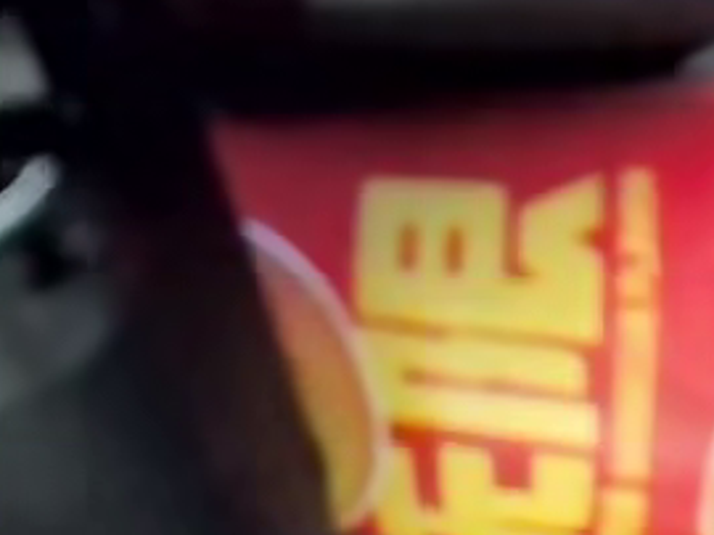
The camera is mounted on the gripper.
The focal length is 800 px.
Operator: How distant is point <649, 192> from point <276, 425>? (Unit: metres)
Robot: 0.041 metres
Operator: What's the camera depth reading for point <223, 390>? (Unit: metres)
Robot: 0.063 metres
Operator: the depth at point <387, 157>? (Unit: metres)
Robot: 0.081 metres
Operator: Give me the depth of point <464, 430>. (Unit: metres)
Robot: 0.078 metres
